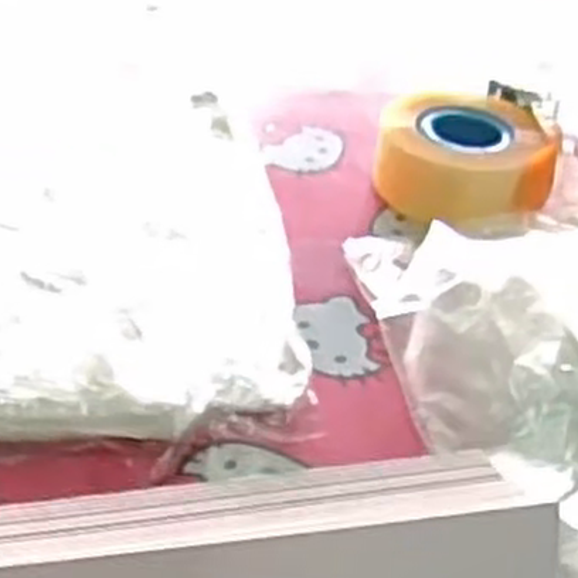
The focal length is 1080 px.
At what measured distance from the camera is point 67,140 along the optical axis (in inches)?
30.25

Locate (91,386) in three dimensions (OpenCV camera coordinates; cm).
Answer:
(-10.2, 5.1, 56.5)

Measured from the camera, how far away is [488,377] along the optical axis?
0.62m

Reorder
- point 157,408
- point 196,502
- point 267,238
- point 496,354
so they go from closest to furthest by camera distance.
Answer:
point 196,502
point 157,408
point 496,354
point 267,238

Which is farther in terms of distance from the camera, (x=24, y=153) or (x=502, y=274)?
(x=24, y=153)

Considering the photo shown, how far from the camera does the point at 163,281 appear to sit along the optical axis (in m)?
0.65

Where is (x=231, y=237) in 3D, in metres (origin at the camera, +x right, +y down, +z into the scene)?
(-0.037, -0.033, 0.701)

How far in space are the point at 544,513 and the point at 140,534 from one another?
0.412ft

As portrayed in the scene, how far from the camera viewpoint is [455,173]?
78.8 cm

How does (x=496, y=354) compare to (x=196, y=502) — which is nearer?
(x=196, y=502)

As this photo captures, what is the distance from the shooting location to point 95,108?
31.93 inches

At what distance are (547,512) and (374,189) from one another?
1.682 ft

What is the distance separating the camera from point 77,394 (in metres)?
0.56

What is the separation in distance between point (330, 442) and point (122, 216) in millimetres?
212

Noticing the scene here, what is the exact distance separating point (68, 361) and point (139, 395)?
0.05 m

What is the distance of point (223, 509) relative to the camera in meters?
0.34

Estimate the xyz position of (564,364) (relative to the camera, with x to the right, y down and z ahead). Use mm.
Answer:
(162, 44, 627)

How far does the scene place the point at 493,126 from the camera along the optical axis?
802 mm

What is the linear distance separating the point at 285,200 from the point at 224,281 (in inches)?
5.60

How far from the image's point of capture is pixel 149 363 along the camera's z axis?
592mm

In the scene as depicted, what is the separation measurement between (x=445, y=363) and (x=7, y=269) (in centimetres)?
26.3

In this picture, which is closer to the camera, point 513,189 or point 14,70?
point 513,189

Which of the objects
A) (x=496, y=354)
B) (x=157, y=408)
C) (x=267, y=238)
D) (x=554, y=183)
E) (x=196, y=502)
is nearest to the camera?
(x=196, y=502)
